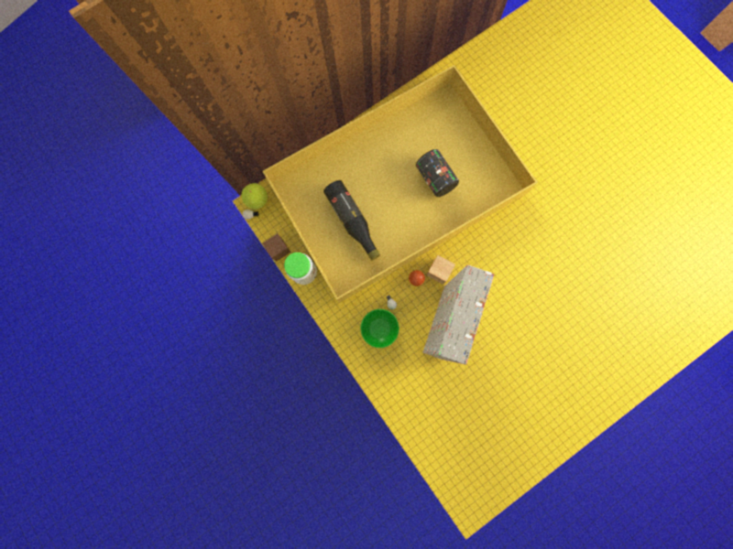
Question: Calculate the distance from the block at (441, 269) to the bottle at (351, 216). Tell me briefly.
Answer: Straight line: 271 mm.

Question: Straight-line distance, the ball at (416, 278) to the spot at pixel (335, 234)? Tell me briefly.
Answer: approx 255 mm

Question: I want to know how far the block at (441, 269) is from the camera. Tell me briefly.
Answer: Estimated at 1052 mm.

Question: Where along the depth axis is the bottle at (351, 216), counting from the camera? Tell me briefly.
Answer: 1072 mm.

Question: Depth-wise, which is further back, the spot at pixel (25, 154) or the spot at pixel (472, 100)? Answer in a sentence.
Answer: The spot at pixel (25, 154) is further.

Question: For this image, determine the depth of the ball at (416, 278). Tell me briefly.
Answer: About 1058 mm.

